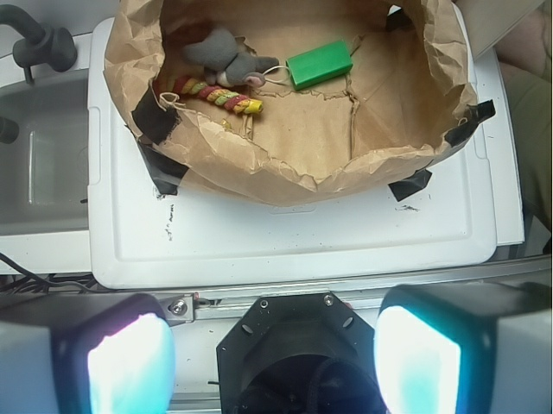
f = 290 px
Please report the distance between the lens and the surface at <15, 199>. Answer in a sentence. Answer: Looking through the camera, the surface at <15, 199> is about 11.3 in away.
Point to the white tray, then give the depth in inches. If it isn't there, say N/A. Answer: <285, 250>, 10.8 in
